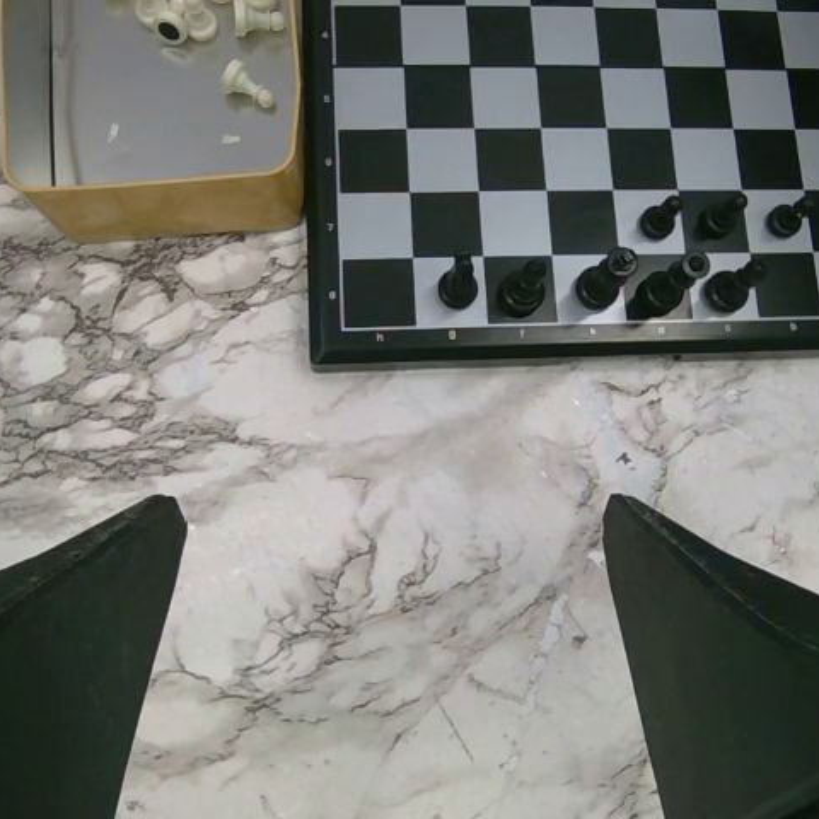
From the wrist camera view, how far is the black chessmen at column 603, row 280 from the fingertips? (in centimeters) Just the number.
20.8
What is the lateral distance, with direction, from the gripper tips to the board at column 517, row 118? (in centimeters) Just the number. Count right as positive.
5.2
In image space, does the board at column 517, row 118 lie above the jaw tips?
yes
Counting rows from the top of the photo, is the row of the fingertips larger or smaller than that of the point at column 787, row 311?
larger
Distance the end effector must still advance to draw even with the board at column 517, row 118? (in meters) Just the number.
0.248
